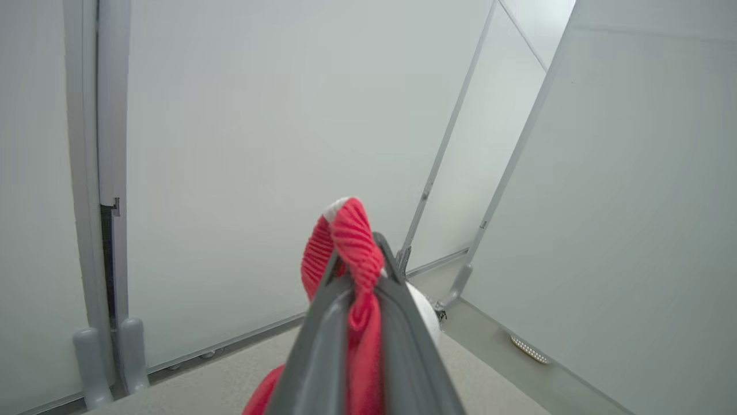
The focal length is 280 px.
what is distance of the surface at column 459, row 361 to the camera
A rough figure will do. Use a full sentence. Looking through the camera, the surface at column 459, row 361 is about 53 centimetres away.
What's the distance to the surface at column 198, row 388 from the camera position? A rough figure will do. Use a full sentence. The surface at column 198, row 388 sits 34 centimetres from the camera.
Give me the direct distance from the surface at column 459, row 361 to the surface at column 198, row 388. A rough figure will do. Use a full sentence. From the surface at column 459, row 361 to the surface at column 198, row 388 it is 43 centimetres.
